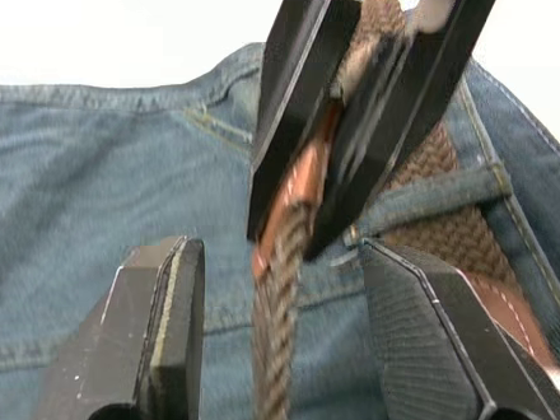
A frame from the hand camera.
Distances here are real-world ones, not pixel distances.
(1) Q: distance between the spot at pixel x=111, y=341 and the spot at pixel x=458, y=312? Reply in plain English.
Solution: Taking depth into account, the spot at pixel x=111, y=341 and the spot at pixel x=458, y=312 are 4.6 cm apart.
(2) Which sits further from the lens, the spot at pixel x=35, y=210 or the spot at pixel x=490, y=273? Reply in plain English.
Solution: Of the spot at pixel x=490, y=273 and the spot at pixel x=35, y=210, the camera is farther from the spot at pixel x=35, y=210.
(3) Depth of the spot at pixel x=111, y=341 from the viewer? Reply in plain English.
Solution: The spot at pixel x=111, y=341 lies at roughly 6.1 cm from the camera.
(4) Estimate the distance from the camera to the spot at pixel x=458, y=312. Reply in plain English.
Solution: Looking through the camera, the spot at pixel x=458, y=312 is about 7.0 cm away.
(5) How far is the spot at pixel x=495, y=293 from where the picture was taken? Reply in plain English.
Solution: The photo places the spot at pixel x=495, y=293 at a depth of 14.7 cm.
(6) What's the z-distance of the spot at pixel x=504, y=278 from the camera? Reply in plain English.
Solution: The range from the camera to the spot at pixel x=504, y=278 is 15.3 cm.
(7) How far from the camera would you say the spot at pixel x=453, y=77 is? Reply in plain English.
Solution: The spot at pixel x=453, y=77 has a depth from the camera of 10.1 cm.
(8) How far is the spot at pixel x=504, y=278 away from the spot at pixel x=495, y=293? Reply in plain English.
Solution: The actual distance between the spot at pixel x=504, y=278 and the spot at pixel x=495, y=293 is close to 0.9 cm.
